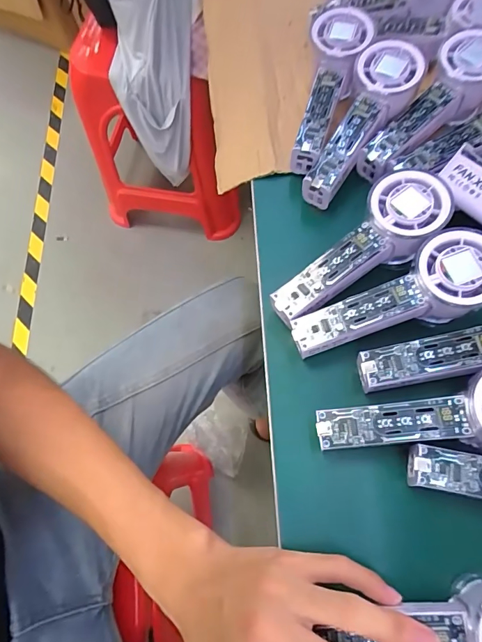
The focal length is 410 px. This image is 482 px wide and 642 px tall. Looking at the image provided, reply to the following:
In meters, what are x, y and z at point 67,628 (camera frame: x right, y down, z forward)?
(-0.169, 0.300, 0.401)

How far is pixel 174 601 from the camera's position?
0.868 ft

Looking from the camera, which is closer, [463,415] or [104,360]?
[463,415]

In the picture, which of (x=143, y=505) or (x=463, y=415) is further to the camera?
(x=143, y=505)

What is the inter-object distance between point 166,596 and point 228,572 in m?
0.049

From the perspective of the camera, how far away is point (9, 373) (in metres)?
0.334

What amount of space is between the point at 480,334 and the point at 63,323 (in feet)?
4.704

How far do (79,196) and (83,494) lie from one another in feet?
4.018

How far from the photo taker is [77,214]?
132.6 centimetres

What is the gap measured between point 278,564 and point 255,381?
0.433 m

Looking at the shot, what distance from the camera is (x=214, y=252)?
4.256ft

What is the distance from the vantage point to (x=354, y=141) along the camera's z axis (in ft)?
1.135

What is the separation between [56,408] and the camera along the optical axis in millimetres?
333

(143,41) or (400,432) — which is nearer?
(400,432)

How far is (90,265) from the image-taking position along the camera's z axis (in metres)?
1.385

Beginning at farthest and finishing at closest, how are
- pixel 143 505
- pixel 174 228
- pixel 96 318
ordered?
pixel 96 318
pixel 174 228
pixel 143 505

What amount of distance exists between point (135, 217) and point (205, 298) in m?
0.845

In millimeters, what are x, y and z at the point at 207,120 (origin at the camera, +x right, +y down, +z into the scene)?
(-75, -457, 935)

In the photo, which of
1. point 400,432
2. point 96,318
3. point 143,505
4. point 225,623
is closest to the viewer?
point 225,623

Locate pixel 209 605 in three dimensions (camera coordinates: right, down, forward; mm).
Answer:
(-19, 172, 248)

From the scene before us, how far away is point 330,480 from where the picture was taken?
11.96 inches

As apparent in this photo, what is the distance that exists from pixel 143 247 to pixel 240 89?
0.912m

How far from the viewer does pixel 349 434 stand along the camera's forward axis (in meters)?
0.264
